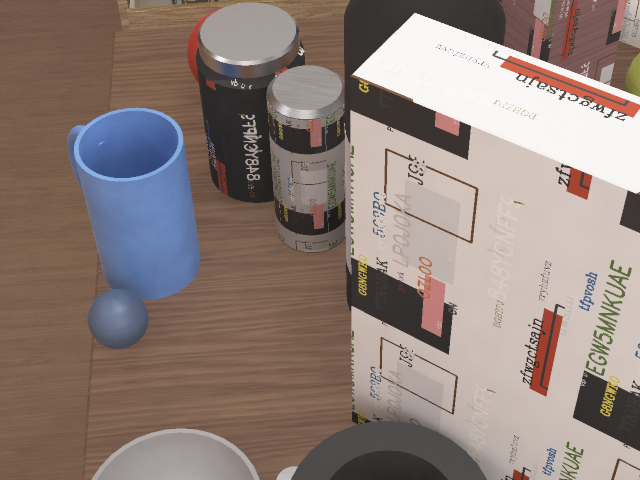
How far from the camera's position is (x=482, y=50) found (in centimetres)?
53.3

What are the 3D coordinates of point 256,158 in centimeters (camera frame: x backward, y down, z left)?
(-82.1, -5.8, 4.5)

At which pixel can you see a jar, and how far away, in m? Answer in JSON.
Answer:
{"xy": [240, 92], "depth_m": 0.777}

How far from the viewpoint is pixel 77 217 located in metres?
1.899

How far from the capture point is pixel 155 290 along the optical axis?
79.4 cm

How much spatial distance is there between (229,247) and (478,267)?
0.309 meters

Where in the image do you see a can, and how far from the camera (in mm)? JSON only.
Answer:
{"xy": [308, 157], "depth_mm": 753}

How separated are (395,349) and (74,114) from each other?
1.537 m

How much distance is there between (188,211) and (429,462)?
0.790 feet

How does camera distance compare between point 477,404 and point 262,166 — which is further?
point 262,166

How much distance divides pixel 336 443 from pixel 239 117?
249mm

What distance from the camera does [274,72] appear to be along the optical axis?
774 millimetres

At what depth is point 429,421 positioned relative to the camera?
673 mm

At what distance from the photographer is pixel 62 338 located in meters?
1.728

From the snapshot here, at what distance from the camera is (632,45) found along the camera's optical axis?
38.50 inches

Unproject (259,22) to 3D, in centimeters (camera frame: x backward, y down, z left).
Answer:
(-79.1, -14.9, 4.2)

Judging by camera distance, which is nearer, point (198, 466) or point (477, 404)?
point (477, 404)

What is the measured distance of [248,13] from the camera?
79.9 centimetres
